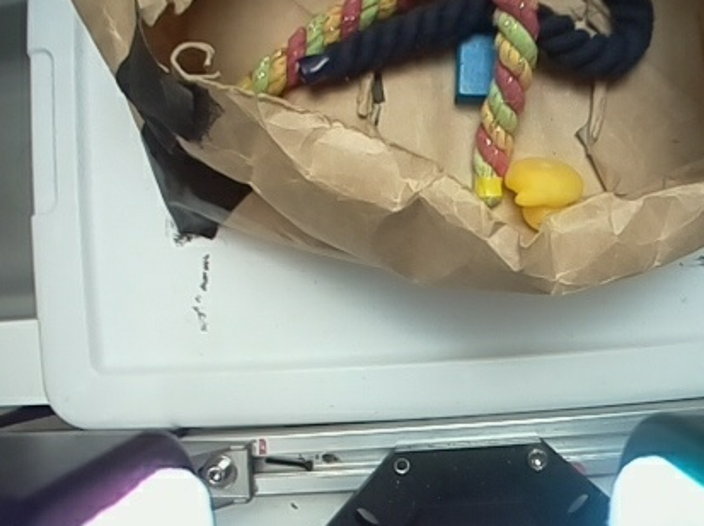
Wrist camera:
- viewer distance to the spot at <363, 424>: 261 mm
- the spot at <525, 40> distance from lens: 214 mm
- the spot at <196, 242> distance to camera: 266 mm
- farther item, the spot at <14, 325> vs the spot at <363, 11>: the spot at <14, 325>
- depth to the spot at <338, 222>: 158 mm
